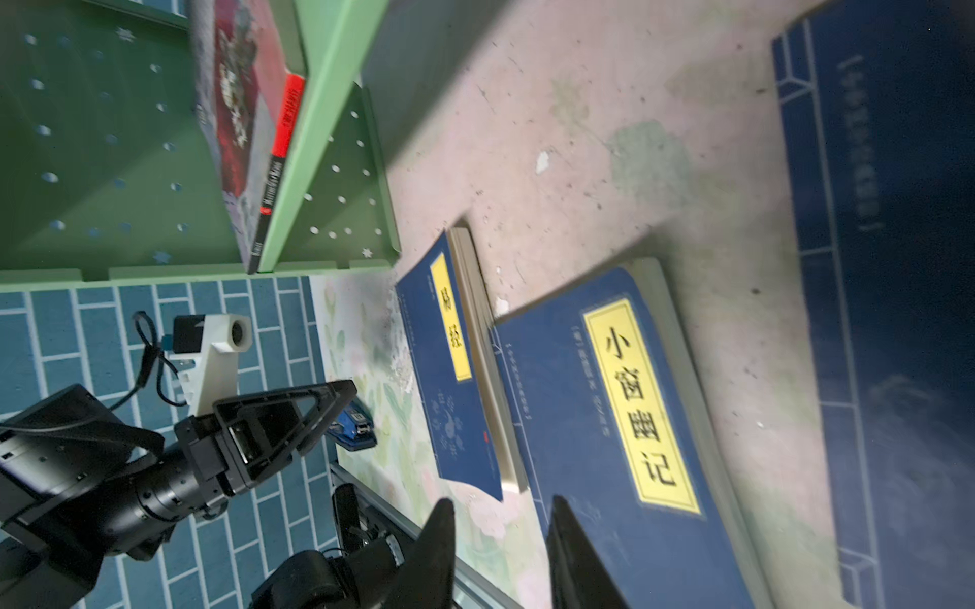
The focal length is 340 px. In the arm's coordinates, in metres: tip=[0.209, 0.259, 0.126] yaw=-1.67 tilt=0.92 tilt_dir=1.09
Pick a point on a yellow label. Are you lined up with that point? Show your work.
Yellow label: pixel (661, 480)
Going straight down, the gripper lands at: (658, 413)
Offset right in the picture ≈ 0.002 m
Offset up in the picture ≈ -0.032 m
Picture right, in the arm's axes = (cos(yaw), sin(yaw)) = (cos(-1.67), sin(-1.67)) = (-0.099, -0.995)
Picture up, in the arm's axes = (-sin(yaw), cos(yaw)) = (0.995, -0.099)
Move = offset right * picture right + offset up * picture up = 0.002 * (-0.099, -0.995) + (-0.032) * (0.995, -0.099) = (-0.032, 0.001) m
New position = tip + move = (0.209, 0.259) + (-0.032, 0.001) = (0.177, 0.260) m
Distance to move = sqrt((-0.032)^2 + 0.001^2) = 0.032 m
Lined up (within 0.02 m)? 0.032 >= 0.02, so no
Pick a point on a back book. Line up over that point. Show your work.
Back book: pixel (248, 58)
Going straight down, the gripper lands at: (658, 413)
Offset right in the picture ≈ -0.131 m
Offset up in the picture ≈ 0.147 m
Picture right, in the arm's axes = (cos(yaw), sin(yaw)) = (cos(-1.67), sin(-1.67)) = (-0.099, -0.995)
Picture up, in the arm's axes = (-sin(yaw), cos(yaw)) = (0.995, -0.099)
Move = offset right * picture right + offset up * picture up = -0.131 * (-0.099, -0.995) + 0.147 * (0.995, -0.099) = (0.159, 0.116) m
New position = tip + move = (0.209, 0.259) + (0.159, 0.116) = (0.368, 0.375) m
Distance to move = sqrt(0.159^2 + 0.116^2) = 0.197 m
Lined up to begin with (within 0.02 m)? 0.197 >= 0.02, so no
